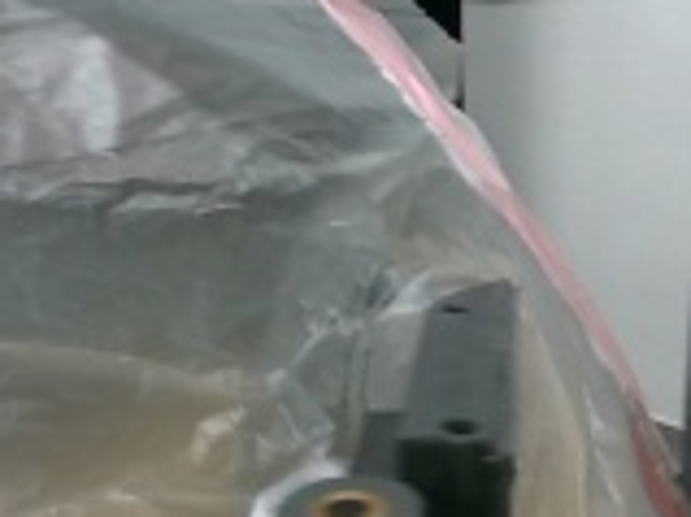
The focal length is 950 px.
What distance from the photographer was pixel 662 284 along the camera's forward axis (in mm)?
1670

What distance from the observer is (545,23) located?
5.634 ft

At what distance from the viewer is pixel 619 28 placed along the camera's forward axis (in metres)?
1.60

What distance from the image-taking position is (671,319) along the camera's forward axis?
1675 millimetres

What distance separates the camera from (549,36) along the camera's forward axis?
1719 mm

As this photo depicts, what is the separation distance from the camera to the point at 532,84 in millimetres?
1778

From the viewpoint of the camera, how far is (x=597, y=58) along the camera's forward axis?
165.1cm

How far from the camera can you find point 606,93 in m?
1.66
